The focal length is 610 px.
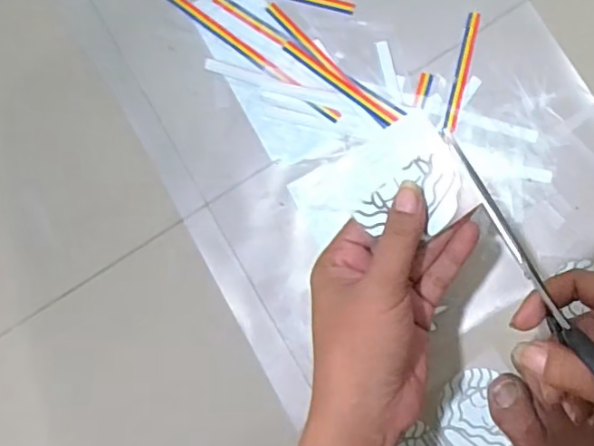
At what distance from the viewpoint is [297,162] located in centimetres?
53.5

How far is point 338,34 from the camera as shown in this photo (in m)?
0.529

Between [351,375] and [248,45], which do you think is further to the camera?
[248,45]

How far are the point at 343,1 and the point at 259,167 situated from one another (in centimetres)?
16.4

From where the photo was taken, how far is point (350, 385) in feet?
1.068

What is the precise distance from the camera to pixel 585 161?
18.37 inches

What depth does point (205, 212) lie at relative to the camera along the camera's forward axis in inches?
21.61

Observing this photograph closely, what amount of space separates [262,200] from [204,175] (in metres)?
0.058

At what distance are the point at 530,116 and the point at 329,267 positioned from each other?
236 millimetres

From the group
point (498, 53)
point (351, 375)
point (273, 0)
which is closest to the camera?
point (351, 375)

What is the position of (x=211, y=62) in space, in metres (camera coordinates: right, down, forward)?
(-0.075, -0.144, 0.562)

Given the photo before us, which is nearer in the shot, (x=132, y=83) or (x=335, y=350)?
(x=335, y=350)

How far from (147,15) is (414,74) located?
24.8 centimetres

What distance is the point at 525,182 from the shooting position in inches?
18.91

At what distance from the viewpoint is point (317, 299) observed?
36.6 centimetres

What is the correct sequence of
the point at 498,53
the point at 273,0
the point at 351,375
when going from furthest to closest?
1. the point at 273,0
2. the point at 498,53
3. the point at 351,375

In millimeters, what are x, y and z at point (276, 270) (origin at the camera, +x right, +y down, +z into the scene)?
(-16, 41, 537)

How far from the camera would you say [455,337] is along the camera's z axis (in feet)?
1.605

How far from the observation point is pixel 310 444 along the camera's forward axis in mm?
329

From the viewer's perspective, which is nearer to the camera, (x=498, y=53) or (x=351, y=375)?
(x=351, y=375)

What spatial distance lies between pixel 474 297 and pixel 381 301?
0.610ft

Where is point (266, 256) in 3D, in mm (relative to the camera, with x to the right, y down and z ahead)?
(-25, 29, 539)

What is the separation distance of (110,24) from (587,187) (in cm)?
44.0
